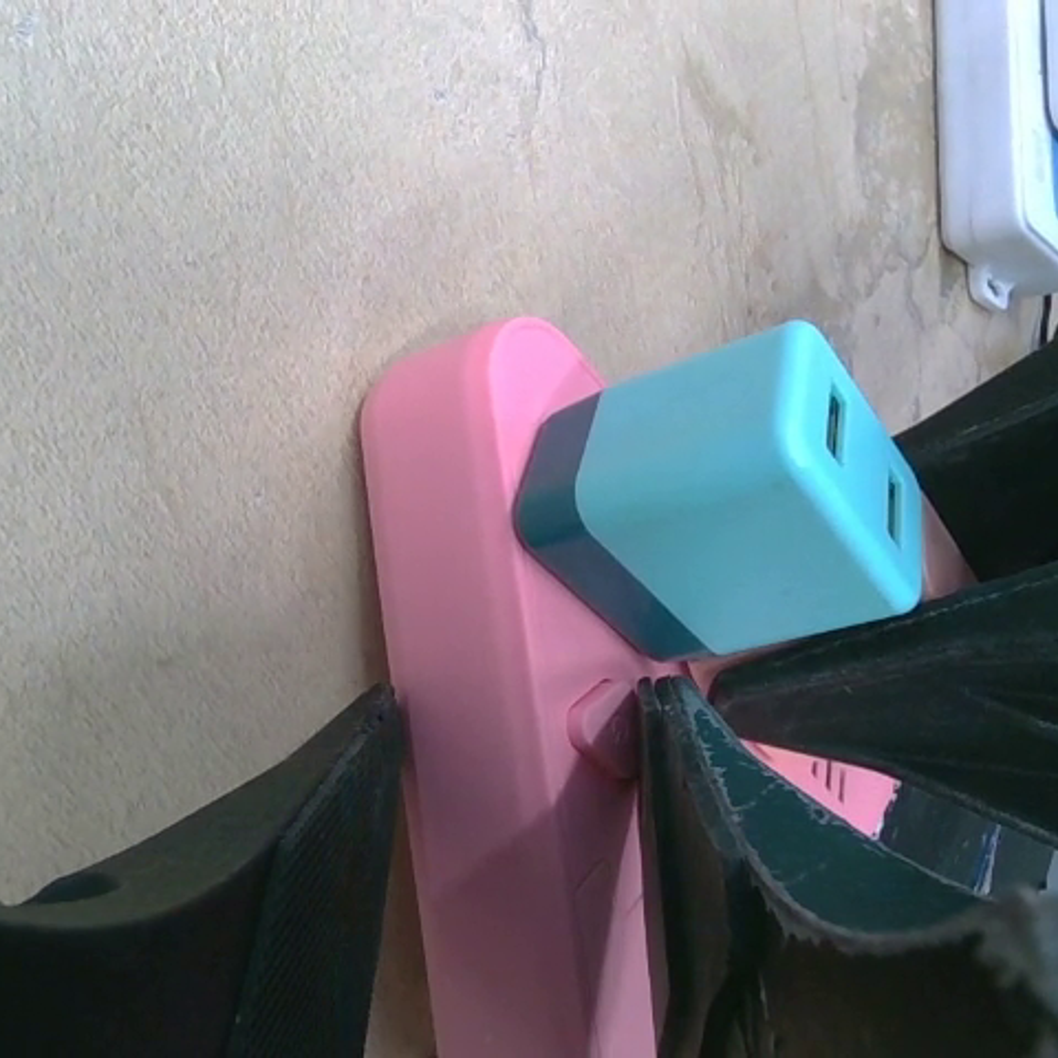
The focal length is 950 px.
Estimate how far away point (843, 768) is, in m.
0.198
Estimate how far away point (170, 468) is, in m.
0.137
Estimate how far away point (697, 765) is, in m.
0.110
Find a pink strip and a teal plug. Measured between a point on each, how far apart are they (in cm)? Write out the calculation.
Pink strip: at (483, 662), depth ≈ 13.7 cm
Teal plug: at (726, 486), depth ≈ 11.6 cm
Difference in the image plane ≈ 4.0 cm
Depth difference = 13.7 − 11.6 = 2.1 cm
Straight-line distance = √(difference in the image plane² + depth difference²) = √(4.0² + 2.1²) = 4.5 cm
